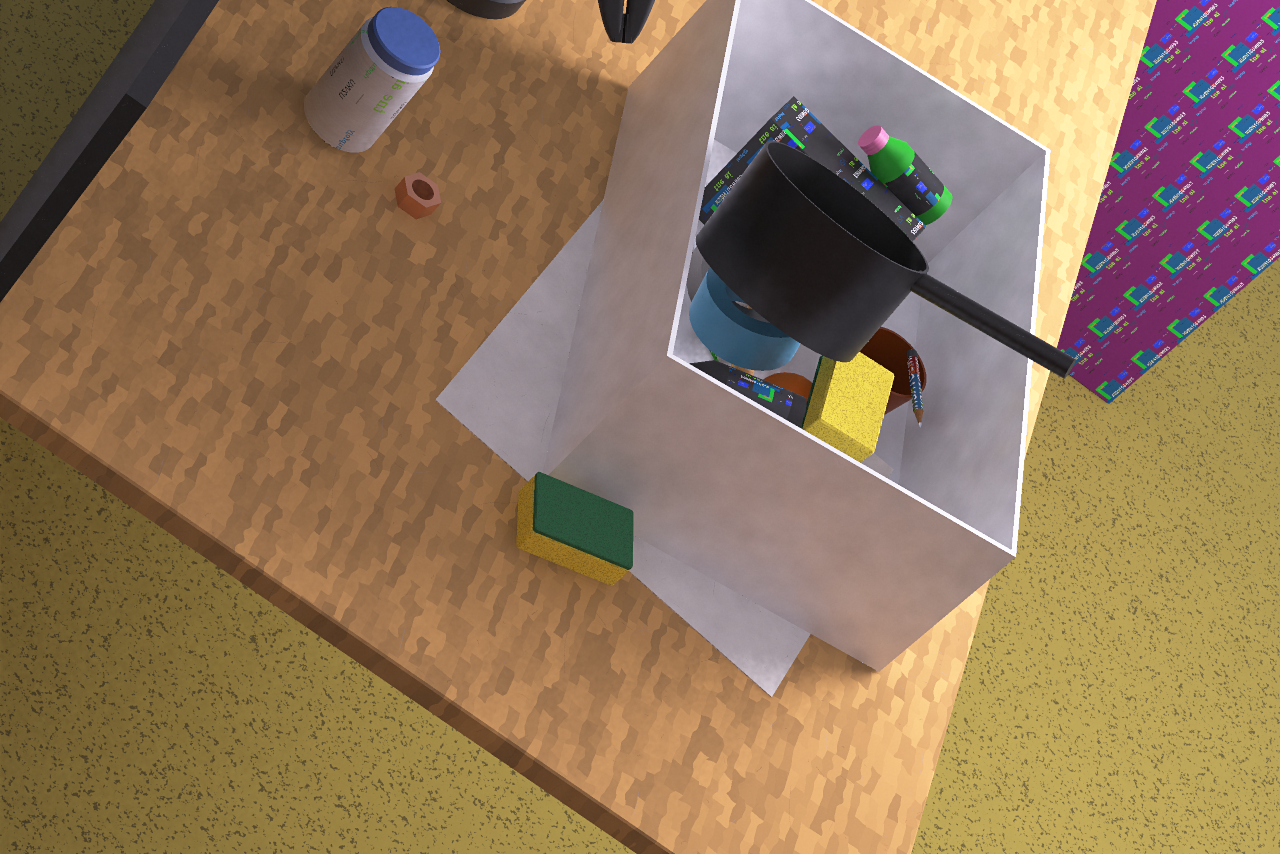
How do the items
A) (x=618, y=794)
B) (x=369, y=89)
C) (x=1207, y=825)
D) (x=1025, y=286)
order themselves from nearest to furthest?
(x=618, y=794) → (x=369, y=89) → (x=1025, y=286) → (x=1207, y=825)

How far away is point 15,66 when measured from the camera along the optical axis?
455.9cm

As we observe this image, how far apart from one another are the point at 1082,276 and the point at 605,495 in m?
2.240

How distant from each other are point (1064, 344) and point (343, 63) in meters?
2.358

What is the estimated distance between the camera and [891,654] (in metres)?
3.377

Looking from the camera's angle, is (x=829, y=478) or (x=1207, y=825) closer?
(x=829, y=478)

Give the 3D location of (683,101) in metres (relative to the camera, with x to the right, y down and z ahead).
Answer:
(0.044, -0.330, 3.489)

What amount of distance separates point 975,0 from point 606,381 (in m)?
1.132

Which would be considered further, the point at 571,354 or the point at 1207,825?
the point at 1207,825

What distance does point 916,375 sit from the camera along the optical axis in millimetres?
3546

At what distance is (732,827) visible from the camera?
3.166 meters

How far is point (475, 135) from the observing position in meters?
3.510

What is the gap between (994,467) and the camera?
11.106 ft

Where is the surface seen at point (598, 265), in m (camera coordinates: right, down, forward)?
(-0.042, -0.163, 3.464)

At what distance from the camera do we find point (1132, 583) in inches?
208.49

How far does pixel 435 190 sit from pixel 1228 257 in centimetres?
218.1

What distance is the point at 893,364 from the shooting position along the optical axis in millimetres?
3596
